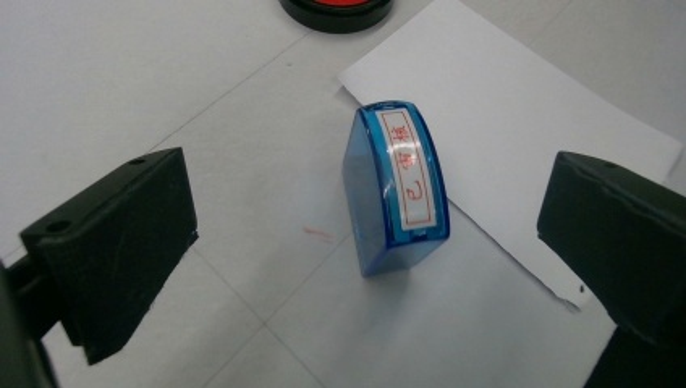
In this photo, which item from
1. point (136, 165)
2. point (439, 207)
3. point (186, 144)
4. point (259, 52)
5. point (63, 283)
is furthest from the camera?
point (259, 52)

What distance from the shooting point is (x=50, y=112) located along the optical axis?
161 mm

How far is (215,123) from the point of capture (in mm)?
165

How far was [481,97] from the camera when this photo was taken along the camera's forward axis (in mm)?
181

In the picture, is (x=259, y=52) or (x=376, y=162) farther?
(x=259, y=52)

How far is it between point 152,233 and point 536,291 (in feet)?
0.478

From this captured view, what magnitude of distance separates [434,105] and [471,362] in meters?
0.118

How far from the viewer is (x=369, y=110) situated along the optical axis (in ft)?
0.363

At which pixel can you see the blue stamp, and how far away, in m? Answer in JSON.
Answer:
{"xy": [395, 189], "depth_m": 0.098}

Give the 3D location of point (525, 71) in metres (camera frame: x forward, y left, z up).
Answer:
(0.190, -0.099, 0.067)

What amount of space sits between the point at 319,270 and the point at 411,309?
0.132 ft

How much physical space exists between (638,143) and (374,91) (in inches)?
5.42

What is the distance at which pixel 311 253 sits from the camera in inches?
5.74

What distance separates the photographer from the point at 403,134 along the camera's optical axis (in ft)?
0.341

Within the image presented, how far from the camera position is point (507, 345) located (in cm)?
13.8

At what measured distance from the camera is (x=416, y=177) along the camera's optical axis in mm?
99

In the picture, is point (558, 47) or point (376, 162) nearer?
point (376, 162)

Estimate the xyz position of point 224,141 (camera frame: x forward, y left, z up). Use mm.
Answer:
(162, 55, 24)
